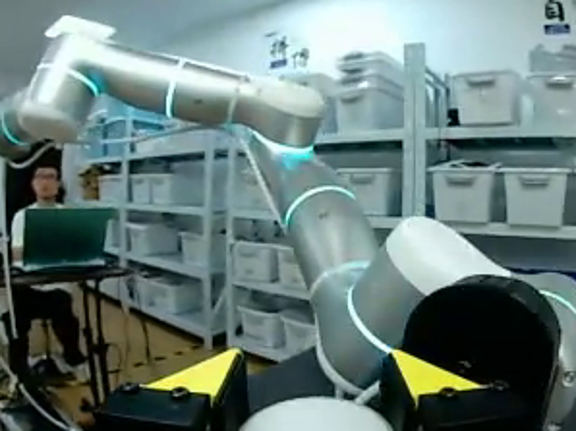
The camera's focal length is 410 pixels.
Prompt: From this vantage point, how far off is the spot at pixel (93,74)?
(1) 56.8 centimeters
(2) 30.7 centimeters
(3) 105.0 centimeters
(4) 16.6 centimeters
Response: 1

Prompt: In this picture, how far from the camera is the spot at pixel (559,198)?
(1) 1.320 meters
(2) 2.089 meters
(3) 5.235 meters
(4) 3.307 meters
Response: 1

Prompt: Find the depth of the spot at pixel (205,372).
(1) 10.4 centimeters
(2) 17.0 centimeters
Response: 1

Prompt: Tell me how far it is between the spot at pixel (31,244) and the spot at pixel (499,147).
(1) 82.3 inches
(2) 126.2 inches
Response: 1

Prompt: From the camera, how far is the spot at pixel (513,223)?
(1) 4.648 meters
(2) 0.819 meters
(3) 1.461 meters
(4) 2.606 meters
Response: 3

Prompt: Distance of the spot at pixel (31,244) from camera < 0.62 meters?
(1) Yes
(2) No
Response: 2

